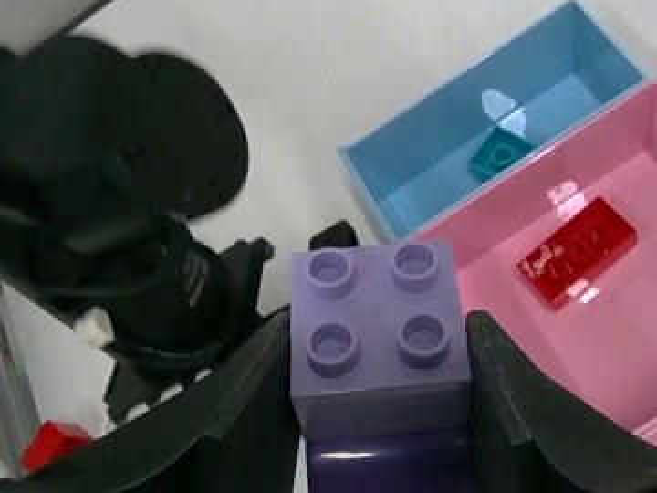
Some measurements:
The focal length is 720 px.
How far from the camera would you say the surface at [148, 482] is? In cm, please. Leave out the unit. 6.8
For this image, determine the depth of the surface at [615, 33]. In cm, please. Leave out the unit. 46.8
distance from camera to the surface at [229, 340]? In cm, please. Leave out the unit. 31.5
i need the depth for the surface at [188, 86]
In cm, please. Leave out the unit. 24.3
The surface at [93, 55] is how far from the camera? In cm, please. Leave out the unit. 22.2
Can you tell how far the surface at [190, 422] is from the camera? In cm, please. Leave out the unit. 9.2
how far away is the surface at [126, 371] from the camera in this shot
In cm, please. Leave out the unit. 32.9
